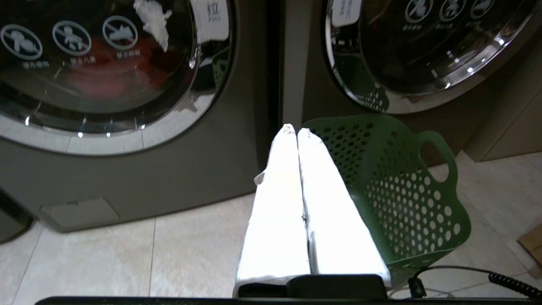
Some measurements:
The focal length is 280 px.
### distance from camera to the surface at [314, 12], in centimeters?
50.8

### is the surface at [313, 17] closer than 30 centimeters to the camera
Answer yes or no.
No

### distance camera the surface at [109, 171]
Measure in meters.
0.664

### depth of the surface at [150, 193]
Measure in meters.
0.753

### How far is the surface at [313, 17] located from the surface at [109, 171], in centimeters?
57.6

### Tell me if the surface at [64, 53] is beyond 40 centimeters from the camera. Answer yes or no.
Yes

